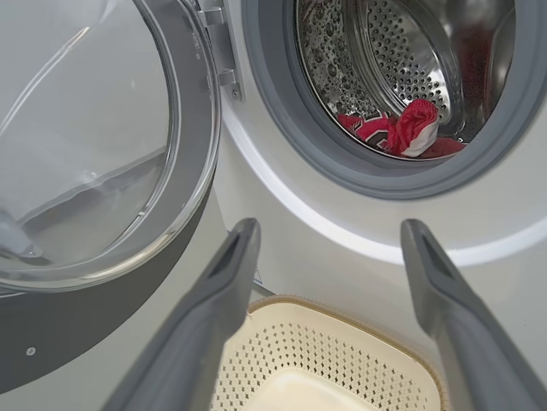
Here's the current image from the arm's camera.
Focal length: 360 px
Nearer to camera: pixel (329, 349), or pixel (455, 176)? pixel (455, 176)
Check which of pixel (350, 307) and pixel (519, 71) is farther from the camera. pixel (350, 307)
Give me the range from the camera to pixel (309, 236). 48.2 cm
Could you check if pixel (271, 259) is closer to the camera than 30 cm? no
